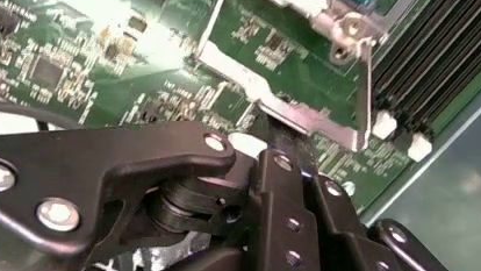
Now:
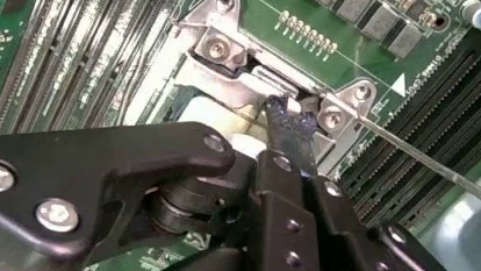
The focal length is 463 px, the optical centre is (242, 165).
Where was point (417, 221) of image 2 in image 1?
out of view
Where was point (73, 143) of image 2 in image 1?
on the gripper
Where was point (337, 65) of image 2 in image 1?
out of view
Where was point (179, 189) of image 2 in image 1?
moved
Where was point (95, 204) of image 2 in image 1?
on the gripper
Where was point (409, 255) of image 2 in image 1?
on the gripper
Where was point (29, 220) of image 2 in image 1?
on the gripper
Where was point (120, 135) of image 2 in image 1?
on the gripper
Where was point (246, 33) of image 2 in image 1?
out of view
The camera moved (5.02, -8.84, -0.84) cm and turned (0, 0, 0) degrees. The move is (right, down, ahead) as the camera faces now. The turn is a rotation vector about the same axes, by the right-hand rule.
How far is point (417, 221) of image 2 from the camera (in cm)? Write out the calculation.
In image 1: out of view, so can't triangulate
Depth by eye ≈ 18.7 cm
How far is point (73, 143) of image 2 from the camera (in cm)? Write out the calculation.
In image 1: it moves with the camera, so can't triangulate
Depth by eye ≈ 8.7 cm
